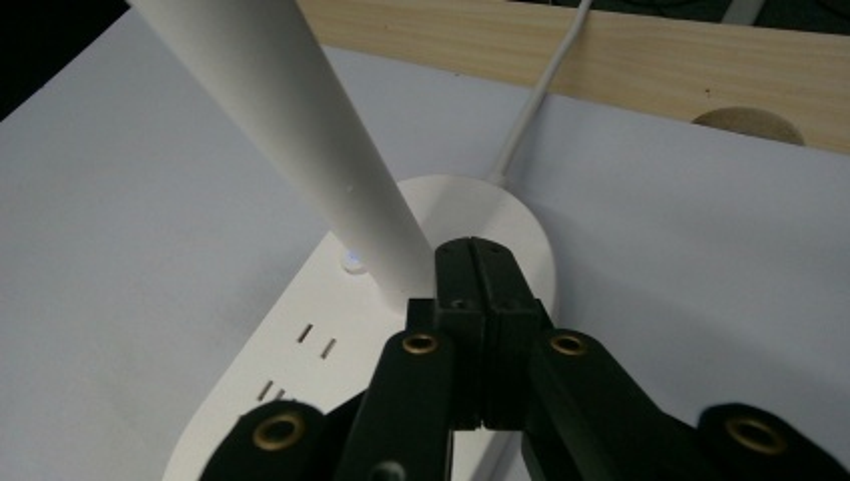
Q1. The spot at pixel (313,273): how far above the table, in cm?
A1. Its height is 3.0 centimeters.

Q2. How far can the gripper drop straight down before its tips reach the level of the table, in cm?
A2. The drop is 7.1 centimeters.

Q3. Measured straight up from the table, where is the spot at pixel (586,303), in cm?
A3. Its height is 0.0 centimeters.

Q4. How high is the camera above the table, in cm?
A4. The camera is at 17.0 centimeters.

